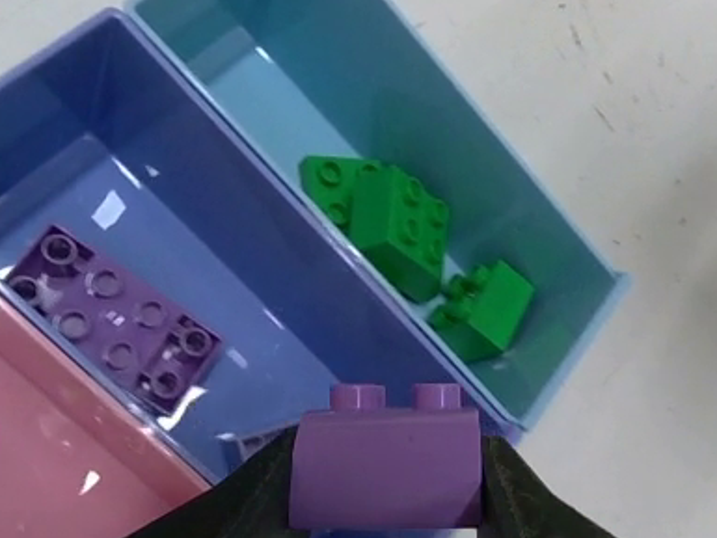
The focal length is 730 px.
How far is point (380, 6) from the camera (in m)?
0.234
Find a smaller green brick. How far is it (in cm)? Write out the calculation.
Location: (328, 175)
Edges: (300, 165), (353, 193)
Size in the image = √((353 − 300)² + (193 − 165)²) = 60 px
Physical size ≈ 2.2 cm
Distance = focal length × physical size ÷ size in the image = 730 × 2.2 ÷ 60 = 26.8 cm
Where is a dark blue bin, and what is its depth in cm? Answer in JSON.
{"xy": [92, 142], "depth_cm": 24.7}
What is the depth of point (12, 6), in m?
0.247
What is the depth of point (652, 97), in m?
0.396
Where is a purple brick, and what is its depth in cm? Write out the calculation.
Location: (373, 464)
Edges: (293, 457), (479, 457)
Size in the image = 479 − 293 = 186 px
Physical size ≈ 3.3 cm
Distance = focal length × physical size ÷ size in the image = 730 × 3.3 ÷ 186 = 13.0 cm
